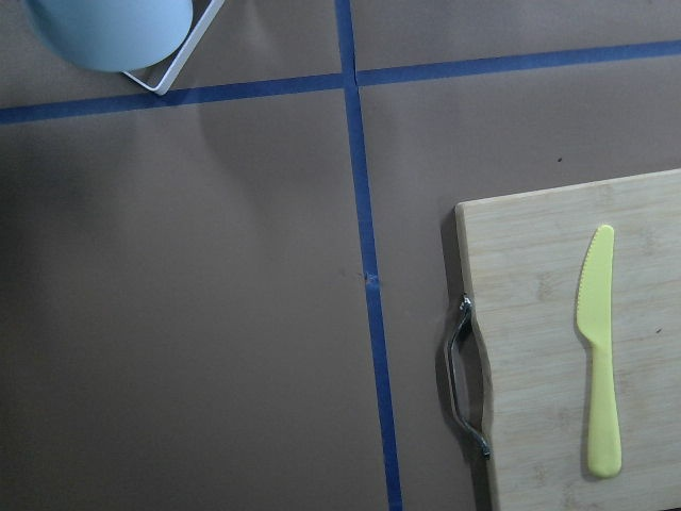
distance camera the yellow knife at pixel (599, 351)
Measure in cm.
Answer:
Depth: 33 centimeters.
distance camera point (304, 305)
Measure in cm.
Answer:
Depth: 34 centimeters.
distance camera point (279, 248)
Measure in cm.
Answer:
Depth: 33 centimeters.
